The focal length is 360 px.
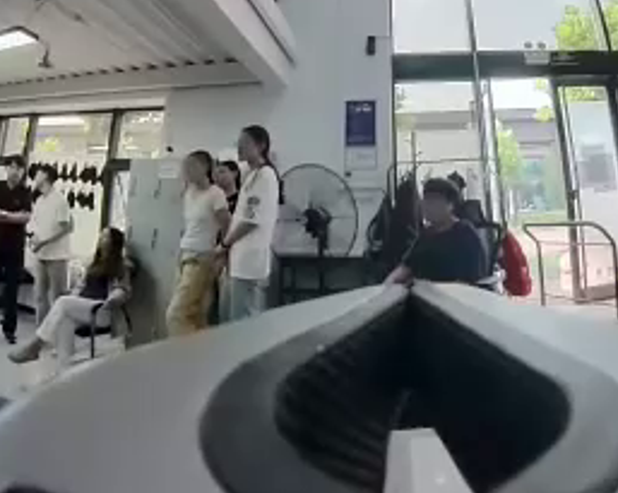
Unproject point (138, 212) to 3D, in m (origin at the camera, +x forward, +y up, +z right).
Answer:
(3.386, 0.237, -1.567)

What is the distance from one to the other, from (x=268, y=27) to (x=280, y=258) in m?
1.997

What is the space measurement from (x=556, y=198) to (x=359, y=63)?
250.2cm

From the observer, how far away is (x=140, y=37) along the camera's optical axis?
9.558 feet

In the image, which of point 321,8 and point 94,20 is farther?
point 321,8

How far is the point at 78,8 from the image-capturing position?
2.371m

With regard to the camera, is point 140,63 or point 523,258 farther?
point 140,63

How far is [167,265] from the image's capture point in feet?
10.914

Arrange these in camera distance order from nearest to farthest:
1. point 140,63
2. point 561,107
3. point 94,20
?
point 94,20 → point 561,107 → point 140,63

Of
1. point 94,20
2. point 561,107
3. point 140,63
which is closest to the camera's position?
point 94,20

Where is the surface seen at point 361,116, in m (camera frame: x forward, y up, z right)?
(3.262, 1.209, 0.475)

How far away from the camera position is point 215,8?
6.840 feet

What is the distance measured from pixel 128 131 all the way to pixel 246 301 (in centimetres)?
299.7

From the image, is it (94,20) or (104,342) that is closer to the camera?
(94,20)

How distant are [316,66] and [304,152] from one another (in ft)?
2.925

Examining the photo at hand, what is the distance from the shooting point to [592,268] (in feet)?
10.453

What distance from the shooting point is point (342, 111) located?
3.295 m

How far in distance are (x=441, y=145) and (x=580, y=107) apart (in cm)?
168.7

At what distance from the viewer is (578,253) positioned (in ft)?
10.439

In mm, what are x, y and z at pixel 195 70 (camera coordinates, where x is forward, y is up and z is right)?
(3533, 1735, -1264)

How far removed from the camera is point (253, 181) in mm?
2261

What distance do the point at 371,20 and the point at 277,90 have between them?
4.004ft

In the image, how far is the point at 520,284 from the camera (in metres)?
2.865
